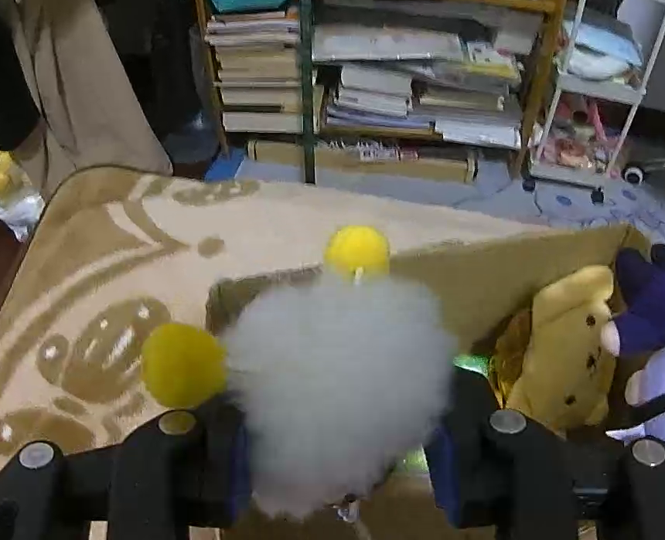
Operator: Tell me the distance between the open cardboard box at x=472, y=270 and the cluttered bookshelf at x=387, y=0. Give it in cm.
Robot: 74.7 centimetres
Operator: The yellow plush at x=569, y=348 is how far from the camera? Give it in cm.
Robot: 24.7 centimetres
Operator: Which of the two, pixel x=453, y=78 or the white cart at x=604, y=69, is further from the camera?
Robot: pixel x=453, y=78
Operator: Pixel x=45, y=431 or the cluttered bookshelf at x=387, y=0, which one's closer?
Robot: pixel x=45, y=431
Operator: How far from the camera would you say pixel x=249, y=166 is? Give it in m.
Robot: 1.073 metres
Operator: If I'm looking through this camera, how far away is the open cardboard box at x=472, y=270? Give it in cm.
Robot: 24.4 centimetres
